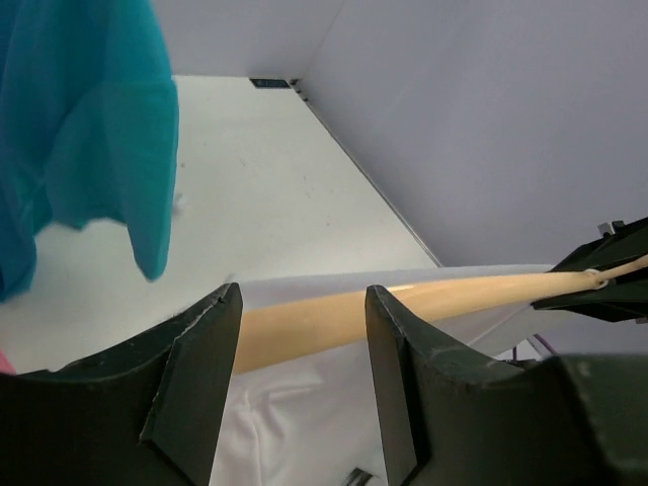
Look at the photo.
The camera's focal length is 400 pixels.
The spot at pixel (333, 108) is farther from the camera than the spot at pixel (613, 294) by 701 millimeters.
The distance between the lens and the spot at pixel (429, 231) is 887 millimeters.
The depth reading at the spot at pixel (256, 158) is 718 millimeters.
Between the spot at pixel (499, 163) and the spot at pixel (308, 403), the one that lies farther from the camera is the spot at pixel (499, 163).
